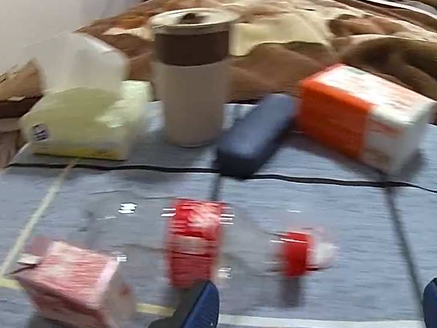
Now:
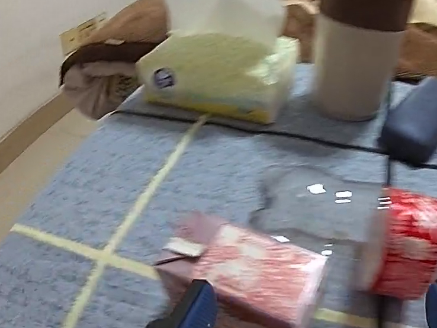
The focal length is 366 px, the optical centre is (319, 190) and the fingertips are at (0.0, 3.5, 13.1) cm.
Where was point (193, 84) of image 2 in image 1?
[61, 134]
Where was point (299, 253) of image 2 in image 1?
[99, 256]
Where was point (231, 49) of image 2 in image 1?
[86, 101]
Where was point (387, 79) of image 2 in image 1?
[223, 104]
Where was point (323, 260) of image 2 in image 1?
[115, 259]
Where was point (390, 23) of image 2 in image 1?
[212, 55]
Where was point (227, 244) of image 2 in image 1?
[55, 254]
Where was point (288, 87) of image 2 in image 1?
[140, 126]
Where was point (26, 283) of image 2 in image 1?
out of view
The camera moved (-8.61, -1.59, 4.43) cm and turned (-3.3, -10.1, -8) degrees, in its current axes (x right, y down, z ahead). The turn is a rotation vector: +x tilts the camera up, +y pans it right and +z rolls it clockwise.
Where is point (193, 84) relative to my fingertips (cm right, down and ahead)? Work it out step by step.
Same point in image 1: (61, 134)
Lens distortion: too large to triangulate
Depth by eye ≈ 29.3 cm
Right of the camera ≈ -10.9 cm
Down from the camera ≈ -9.2 cm
From the fingertips = (right, down, depth) - fingertips = (-10.9, -9.2, 29.3) - (0.0, 3.5, 13.1) = (-10.9, -12.7, 16.2) cm
Between the fingers? no
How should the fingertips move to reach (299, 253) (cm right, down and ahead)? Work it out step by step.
Same point in image 1: (99, 256)
Lens distortion: too large to triangulate
Depth by eye ≈ 15.4 cm
Right of the camera = (x - centre x) × depth / focal length = (299 - 319) × 15.4 / 366 = -0.8 cm
Down from the camera = (y - centre y) × depth / focal length = (253 - 190) × 15.4 / 366 = 2.7 cm
From the fingertips = (right, down, depth) - fingertips = (-0.8, 2.7, 15.4) - (0.0, 3.5, 13.1) = (-0.8, -0.8, 2.3) cm
Between the fingers? no
